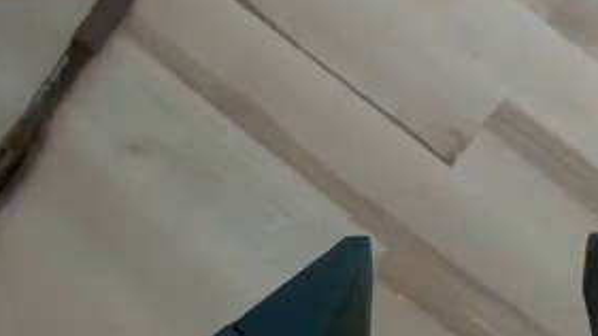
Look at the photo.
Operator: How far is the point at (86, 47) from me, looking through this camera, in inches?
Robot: 12.4
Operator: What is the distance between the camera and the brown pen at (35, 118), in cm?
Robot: 30.8
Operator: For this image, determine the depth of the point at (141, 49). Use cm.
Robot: 31.6
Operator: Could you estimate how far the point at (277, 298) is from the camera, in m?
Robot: 0.083
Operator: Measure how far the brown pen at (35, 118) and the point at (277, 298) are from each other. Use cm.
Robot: 25.0
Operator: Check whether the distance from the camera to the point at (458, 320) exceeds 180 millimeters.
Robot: yes
